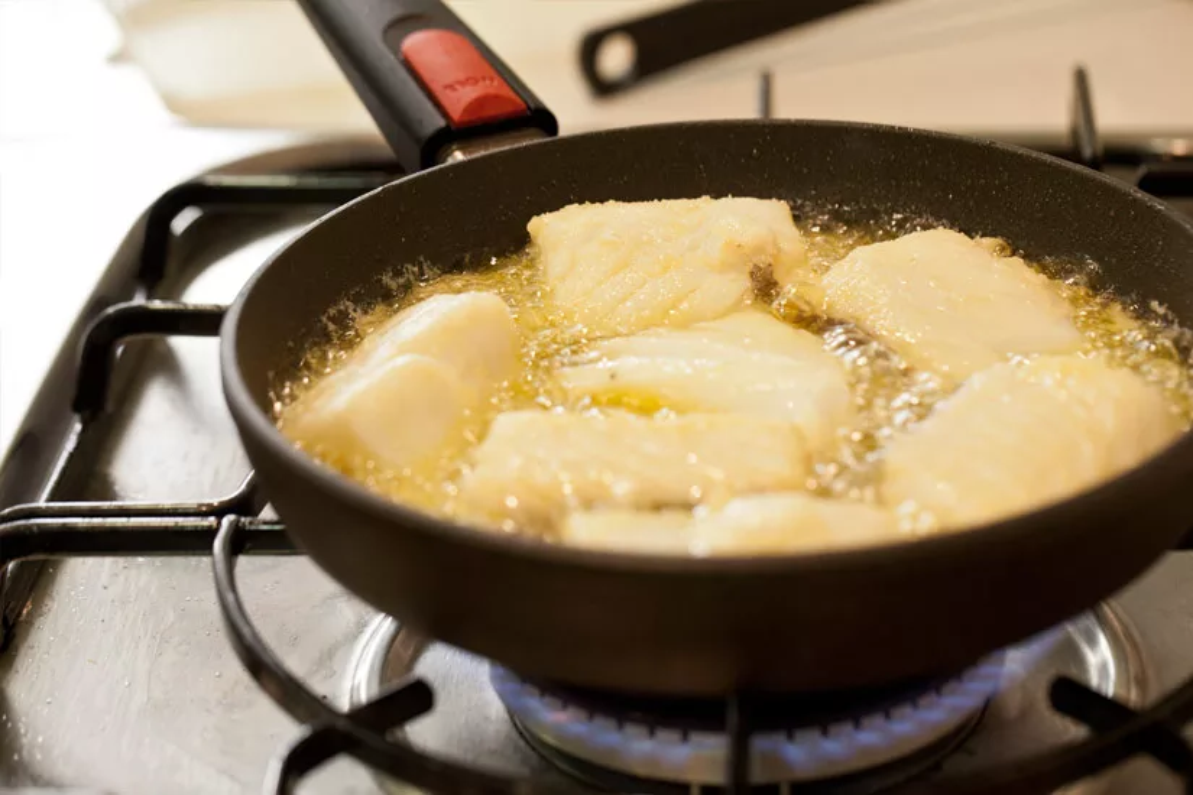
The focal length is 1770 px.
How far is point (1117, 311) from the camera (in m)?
0.474
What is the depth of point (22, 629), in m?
0.468
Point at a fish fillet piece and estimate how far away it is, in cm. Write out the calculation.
Position in the image: (625, 463)
Opposite edges: (463, 477), (804, 451)
Apparent size = √((804 − 463)² + (477 − 451)²) = 342 px
True size ≈ 7.8 cm
Distance from the camera = focal length × true size / apparent size = 1770 × 7.8 / 342 = 40.4 cm
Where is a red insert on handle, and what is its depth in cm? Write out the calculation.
Position in the image: (460, 78)
Opposite edges: (407, 36), (509, 117)
Apparent size = √((509 − 407)² + (117 − 36)²) = 130 px
True size ≈ 4.0 cm
Distance from the camera = focal length × true size / apparent size = 1770 × 4.0 / 130 = 54.5 cm
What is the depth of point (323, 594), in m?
0.470
